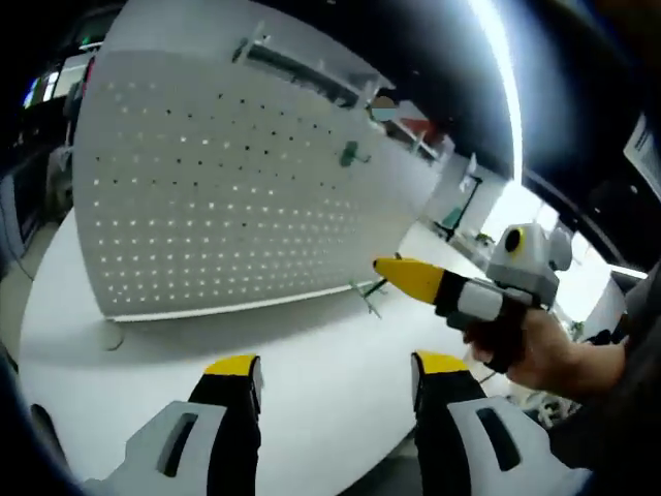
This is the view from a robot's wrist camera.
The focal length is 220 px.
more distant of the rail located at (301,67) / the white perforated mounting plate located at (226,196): the rail
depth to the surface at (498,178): 399.4 centimeters
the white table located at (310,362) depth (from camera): 34.8 centimeters
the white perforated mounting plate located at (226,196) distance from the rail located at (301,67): 248.5 centimeters
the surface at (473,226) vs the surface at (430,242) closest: the surface at (430,242)
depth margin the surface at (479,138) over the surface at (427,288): 315.4 centimeters
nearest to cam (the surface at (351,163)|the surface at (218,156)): the surface at (218,156)
